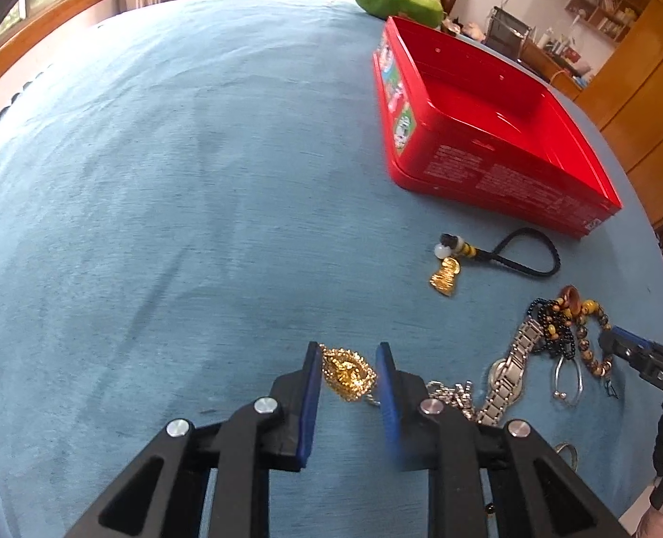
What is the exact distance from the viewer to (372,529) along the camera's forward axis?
10.5cm

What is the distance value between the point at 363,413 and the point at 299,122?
0.674 ft

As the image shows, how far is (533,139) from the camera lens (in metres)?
0.300

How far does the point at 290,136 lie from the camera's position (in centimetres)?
19.9

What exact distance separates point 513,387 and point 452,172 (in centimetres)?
14.6

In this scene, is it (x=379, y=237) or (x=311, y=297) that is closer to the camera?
(x=311, y=297)

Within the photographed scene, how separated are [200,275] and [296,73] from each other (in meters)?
0.221

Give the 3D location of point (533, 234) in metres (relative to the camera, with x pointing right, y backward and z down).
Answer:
(0.178, -0.213, -0.033)

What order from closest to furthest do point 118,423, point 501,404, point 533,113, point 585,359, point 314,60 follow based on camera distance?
point 118,423, point 501,404, point 585,359, point 314,60, point 533,113

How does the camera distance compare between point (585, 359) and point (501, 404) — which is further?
point (585, 359)

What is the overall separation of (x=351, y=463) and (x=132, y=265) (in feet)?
0.521

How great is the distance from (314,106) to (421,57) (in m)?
0.171

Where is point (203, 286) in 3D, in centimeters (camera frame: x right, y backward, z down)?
(-6.7, -14.3, 0.9)

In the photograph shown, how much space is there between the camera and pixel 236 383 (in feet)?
0.418

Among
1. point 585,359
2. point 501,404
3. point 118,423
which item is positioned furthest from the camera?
point 585,359

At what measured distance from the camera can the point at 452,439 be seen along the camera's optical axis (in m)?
0.060

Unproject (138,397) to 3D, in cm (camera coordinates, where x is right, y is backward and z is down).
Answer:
(-9.9, -11.3, 6.3)

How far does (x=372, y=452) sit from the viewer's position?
0.125m

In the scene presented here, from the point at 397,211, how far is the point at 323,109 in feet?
0.372

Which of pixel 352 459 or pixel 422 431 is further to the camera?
pixel 352 459

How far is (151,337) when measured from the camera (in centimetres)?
12.7

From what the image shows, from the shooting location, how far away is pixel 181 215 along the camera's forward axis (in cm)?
15.7

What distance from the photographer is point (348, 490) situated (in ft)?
0.375
